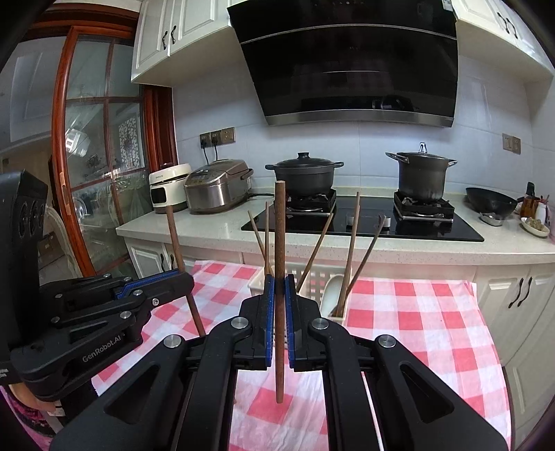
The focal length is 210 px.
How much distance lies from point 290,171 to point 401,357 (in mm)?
708

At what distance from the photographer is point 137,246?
900 millimetres

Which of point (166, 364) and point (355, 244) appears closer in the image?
point (166, 364)

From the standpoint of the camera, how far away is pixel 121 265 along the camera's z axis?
1110 millimetres

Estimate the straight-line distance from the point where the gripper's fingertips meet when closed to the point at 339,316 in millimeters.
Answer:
220

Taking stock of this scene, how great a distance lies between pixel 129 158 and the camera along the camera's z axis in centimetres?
111.6

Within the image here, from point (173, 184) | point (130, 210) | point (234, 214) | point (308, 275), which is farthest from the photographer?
point (130, 210)

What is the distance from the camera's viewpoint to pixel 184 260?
78.7cm

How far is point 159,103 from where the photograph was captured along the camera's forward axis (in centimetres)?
114.7

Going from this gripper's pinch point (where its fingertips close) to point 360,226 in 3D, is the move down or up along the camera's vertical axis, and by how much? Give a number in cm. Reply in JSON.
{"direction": "up", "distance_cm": 4.4}

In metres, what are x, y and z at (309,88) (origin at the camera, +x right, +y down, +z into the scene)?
(0.131, -0.594, 0.761)

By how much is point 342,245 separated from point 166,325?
478mm

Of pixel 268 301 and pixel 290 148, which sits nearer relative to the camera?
pixel 268 301

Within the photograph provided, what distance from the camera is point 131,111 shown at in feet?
3.359

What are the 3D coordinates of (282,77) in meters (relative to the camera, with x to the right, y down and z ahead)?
(0.014, -0.642, 0.743)

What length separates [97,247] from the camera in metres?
0.971

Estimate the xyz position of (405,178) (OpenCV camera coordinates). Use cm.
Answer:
(44.7, -18.0, 64.7)

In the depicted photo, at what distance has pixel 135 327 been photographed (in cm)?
8.8

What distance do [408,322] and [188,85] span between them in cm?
161.5

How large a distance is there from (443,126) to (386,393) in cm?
108.5

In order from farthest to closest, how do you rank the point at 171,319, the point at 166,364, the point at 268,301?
the point at 171,319
the point at 268,301
the point at 166,364

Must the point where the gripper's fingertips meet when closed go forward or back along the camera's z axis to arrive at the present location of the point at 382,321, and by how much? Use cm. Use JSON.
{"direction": "forward", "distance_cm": 25.2}

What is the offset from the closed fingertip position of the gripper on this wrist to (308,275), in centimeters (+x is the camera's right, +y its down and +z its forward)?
(4.8, 4.2, 22.1)

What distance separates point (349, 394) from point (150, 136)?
5.183 ft

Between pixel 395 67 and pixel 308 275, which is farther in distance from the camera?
pixel 395 67

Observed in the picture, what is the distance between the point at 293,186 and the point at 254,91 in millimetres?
674

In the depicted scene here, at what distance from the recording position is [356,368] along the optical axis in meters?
0.054
